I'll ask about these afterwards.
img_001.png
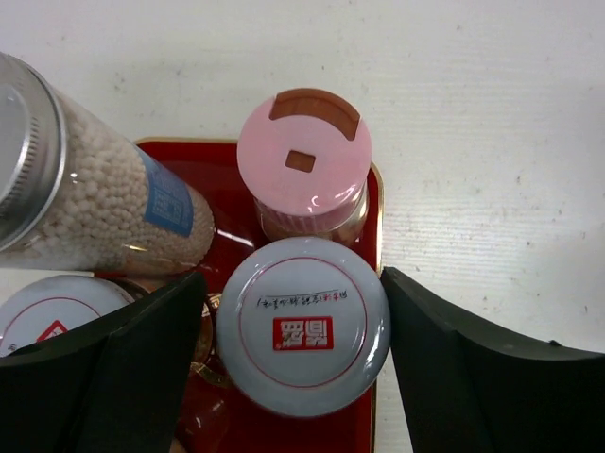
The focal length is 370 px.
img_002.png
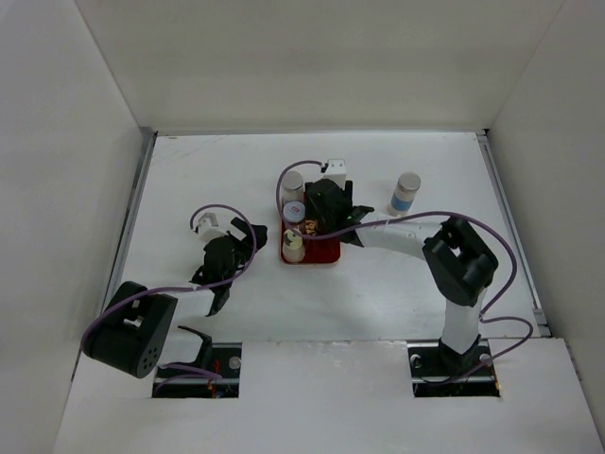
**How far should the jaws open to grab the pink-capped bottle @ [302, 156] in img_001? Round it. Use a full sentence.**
The span of the pink-capped bottle @ [302, 156] in img_001 from edge to edge is 4 centimeters.

